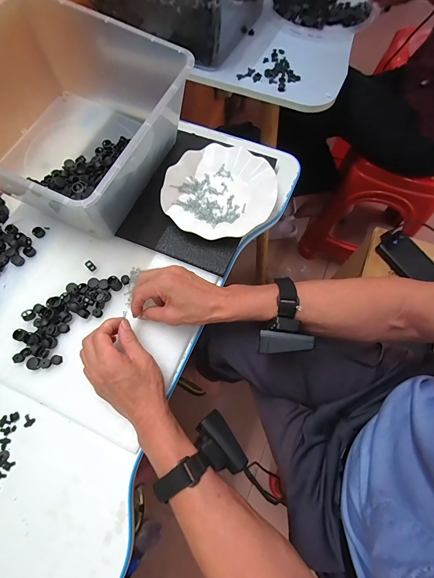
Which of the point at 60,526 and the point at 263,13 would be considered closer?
the point at 60,526

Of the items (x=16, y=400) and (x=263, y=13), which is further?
(x=263, y=13)

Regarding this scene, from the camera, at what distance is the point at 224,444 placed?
1.116 ft

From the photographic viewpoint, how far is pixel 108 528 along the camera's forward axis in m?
0.348

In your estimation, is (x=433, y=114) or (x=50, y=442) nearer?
(x=50, y=442)

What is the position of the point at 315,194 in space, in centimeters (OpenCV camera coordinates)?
(33.4, -32.3, 99.8)

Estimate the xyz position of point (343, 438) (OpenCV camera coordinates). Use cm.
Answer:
(17.8, 21.2, 41.4)

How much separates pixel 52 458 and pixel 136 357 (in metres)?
0.176

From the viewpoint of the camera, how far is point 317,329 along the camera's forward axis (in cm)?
39.1

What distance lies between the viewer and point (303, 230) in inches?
47.78

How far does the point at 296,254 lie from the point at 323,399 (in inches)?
32.91

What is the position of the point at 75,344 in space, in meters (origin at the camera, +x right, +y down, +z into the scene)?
(-0.204, 0.080, 0.421)

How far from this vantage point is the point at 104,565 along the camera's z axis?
0.336 metres

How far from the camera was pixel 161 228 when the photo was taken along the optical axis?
0.480m

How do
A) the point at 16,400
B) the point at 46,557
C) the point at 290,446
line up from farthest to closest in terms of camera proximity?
the point at 290,446
the point at 16,400
the point at 46,557

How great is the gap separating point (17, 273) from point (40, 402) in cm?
20.5

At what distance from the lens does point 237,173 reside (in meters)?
0.512

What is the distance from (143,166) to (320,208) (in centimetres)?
78.9

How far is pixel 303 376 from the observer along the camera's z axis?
445mm

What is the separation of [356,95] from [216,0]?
1.280ft

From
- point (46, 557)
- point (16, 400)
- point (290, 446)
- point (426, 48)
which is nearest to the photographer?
point (46, 557)

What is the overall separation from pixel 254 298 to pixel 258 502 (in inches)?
32.10

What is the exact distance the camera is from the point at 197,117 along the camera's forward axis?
1.260m
